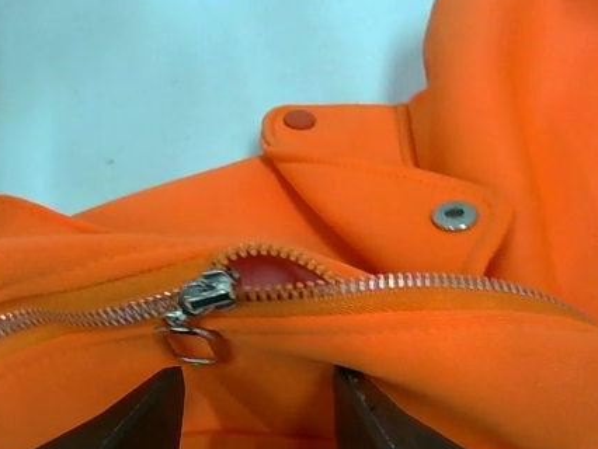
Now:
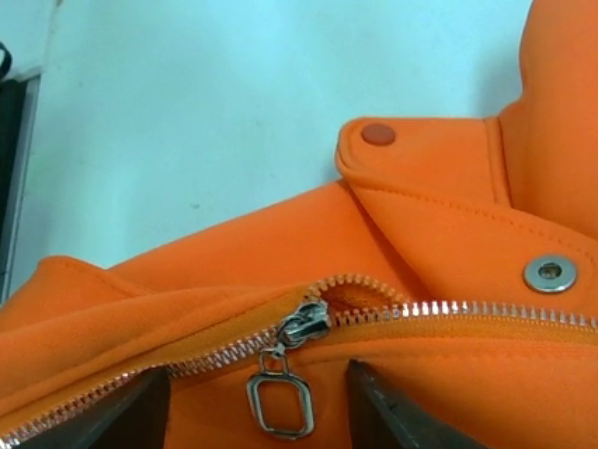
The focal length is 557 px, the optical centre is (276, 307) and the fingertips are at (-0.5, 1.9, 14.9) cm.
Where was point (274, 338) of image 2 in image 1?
[176, 303]
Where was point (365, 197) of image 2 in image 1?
[286, 169]
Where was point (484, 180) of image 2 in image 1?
[395, 156]
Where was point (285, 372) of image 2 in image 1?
[188, 332]
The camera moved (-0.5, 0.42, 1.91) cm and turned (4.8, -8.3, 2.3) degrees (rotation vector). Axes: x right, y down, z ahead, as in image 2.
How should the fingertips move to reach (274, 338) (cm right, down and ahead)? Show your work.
Same point in image 1: (176, 303)
Lens distortion: small
Without the rotation = (176, 303) rotated by (-4.8, 8.3, -2.3) degrees = (258, 352)
Disparity in x = 258 - 274 = -16 px
Pixels from centre = 258 - 276 = -18 px
Depth = (focal length * move right - pixels from centre * move ahead) / disparity = (557 * (-0.5) - (-18) * 1.91) / (-16) = (-278.5 - (-34.38)) / (-16) = -244.12 / (-16) = 15.3 cm
Right of the camera = (x - centre x) * depth / focal length = (274 - 276) * 15.3 / 557 = -0.1 cm
Down from the camera = (y - centre y) * depth / focal length = (338 - 307) * 15.3 / 557 = 0.9 cm
From the fingertips = (right, down, depth) - fingertips = (-0.1, 0.9, 15.3) - (-0.5, 1.9, 14.9) = (0.4, -1.0, 0.4) cm
Between the fingers? maybe
